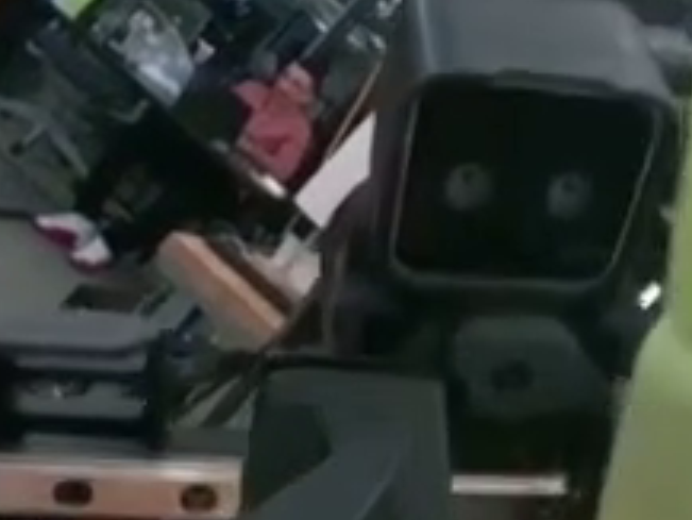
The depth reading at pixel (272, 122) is 4.1 m.
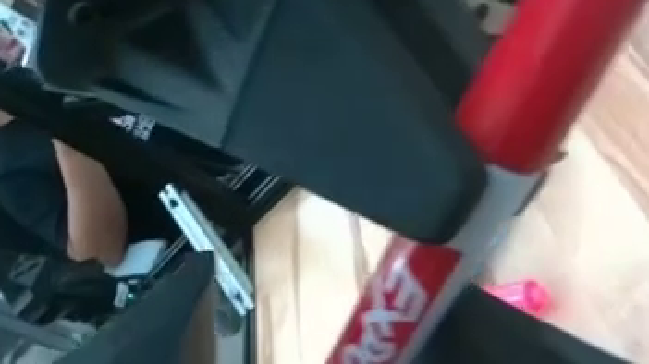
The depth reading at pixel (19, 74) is 0.5 m.
